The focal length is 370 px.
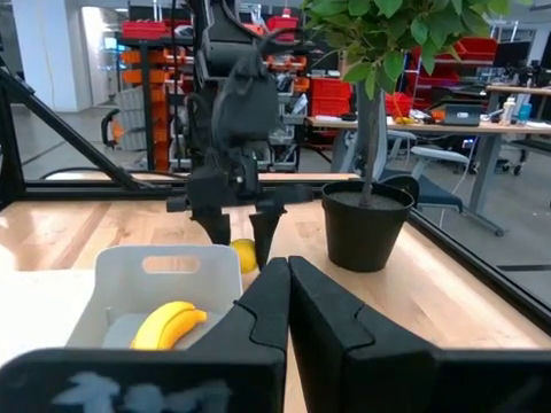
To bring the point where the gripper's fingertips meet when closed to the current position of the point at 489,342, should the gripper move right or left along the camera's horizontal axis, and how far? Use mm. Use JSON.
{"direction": "right", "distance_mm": 212}

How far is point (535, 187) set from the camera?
4.26 metres

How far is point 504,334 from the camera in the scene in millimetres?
400

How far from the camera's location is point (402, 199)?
0.52 metres

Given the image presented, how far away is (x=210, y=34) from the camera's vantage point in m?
0.42

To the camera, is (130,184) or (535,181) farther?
(535,181)

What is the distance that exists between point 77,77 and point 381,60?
17.565 ft

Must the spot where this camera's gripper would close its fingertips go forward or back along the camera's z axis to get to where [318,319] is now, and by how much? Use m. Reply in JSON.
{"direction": "back", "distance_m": 0.038}

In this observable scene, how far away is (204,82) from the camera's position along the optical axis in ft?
1.36

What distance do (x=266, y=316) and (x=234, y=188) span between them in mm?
362

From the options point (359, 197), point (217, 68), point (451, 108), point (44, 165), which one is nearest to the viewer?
point (217, 68)

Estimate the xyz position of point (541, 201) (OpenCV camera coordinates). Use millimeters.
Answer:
(2579, -49, 3785)

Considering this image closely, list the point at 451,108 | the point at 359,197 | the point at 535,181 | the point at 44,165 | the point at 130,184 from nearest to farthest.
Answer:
the point at 359,197
the point at 130,184
the point at 451,108
the point at 44,165
the point at 535,181

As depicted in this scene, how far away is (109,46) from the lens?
5.00 metres

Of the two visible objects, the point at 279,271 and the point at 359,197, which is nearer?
the point at 279,271

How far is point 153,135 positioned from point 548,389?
291.5cm

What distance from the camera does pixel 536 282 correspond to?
230.2cm

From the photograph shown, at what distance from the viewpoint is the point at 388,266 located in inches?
20.56

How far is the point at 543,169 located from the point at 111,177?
5.83 m

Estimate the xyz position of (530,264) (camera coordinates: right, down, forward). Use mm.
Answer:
(1654, 378, 2519)

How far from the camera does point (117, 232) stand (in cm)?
56.8

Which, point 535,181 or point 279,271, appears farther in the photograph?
point 535,181

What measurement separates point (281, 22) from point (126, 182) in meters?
2.05

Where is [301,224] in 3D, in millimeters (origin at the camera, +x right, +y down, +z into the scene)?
(43, 31, 643)

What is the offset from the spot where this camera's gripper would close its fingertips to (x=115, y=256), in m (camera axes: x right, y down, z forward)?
(-0.161, 0.030, 0.246)

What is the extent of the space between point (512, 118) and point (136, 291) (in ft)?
10.78

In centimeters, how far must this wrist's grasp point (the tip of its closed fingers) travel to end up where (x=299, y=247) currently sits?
45.2
